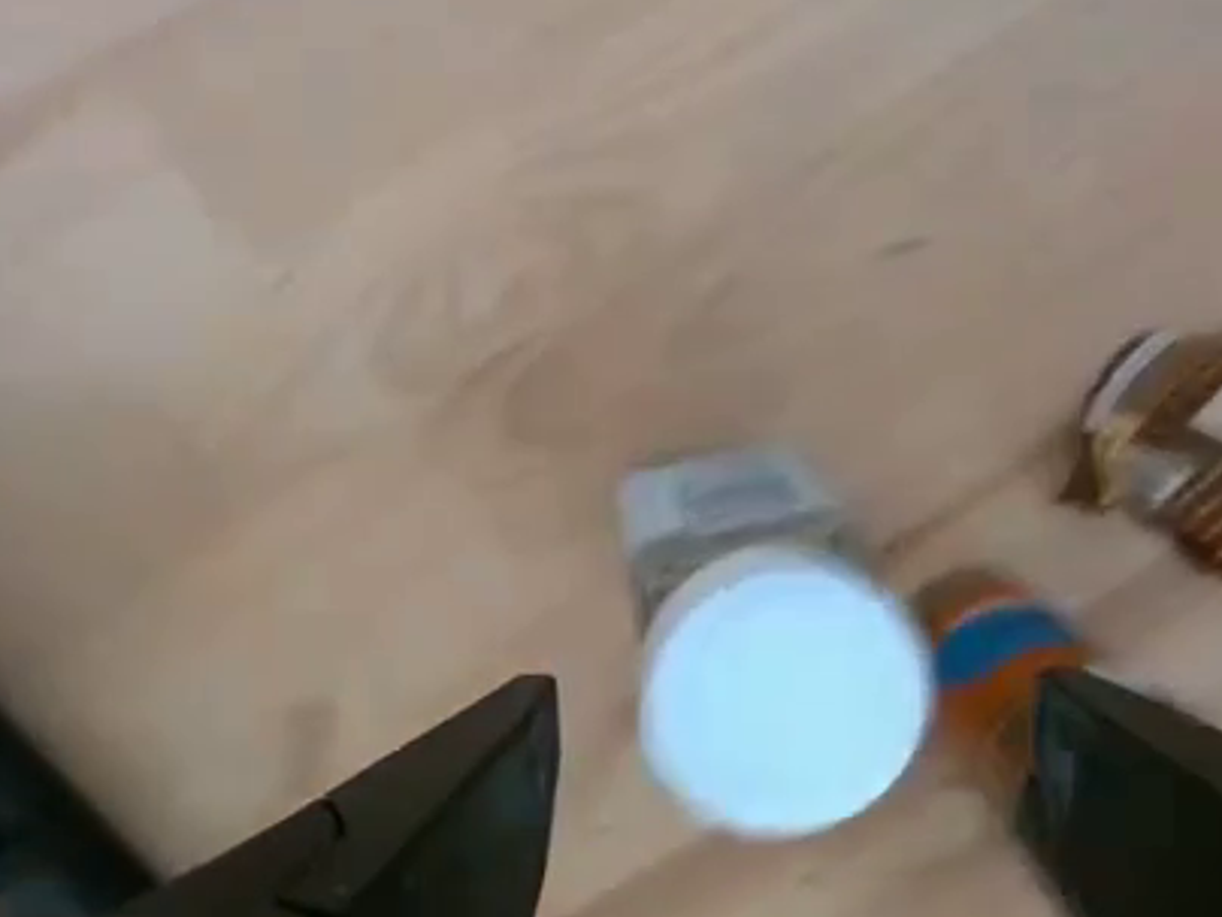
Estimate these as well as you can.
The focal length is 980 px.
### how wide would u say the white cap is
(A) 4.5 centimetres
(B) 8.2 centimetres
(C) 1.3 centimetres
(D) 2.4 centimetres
(A)

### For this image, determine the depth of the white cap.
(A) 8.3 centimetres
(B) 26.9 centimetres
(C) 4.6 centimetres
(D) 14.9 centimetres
(D)

